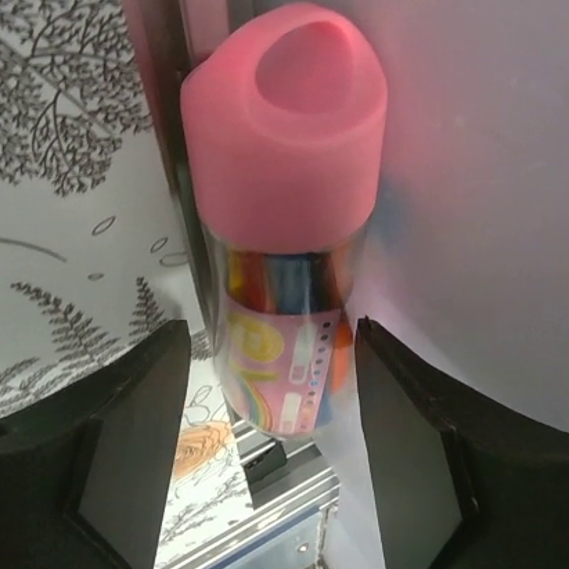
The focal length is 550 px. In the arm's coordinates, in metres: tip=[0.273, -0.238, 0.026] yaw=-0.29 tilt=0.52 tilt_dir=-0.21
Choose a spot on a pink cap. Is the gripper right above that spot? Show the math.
Pink cap: pixel (283, 108)
Spot straight below the gripper: (271, 330)
Error right in the image ≈ 0.002 m
Error up in the image ≈ 0.070 m
Image right, in the arm's axes = (cos(yaw), sin(yaw)) = (cos(-0.29), sin(-0.29)) = (0.958, -0.286)
Image up, in the arm's axes = (-sin(yaw), cos(yaw)) = (0.286, 0.958)
Move = error right × image right + error up × image up = 0.002 × (0.958, -0.286) + 0.070 × (0.286, 0.958) = (0.022, 0.066) m
Target = tip + move = (0.273, -0.238) + (0.022, 0.066) = (0.295, -0.172) m
Distance to move = √(0.022² + 0.066²) = 0.070 m
Lined up (within 0.02 m)? 0.070 ≥ 0.02, so no
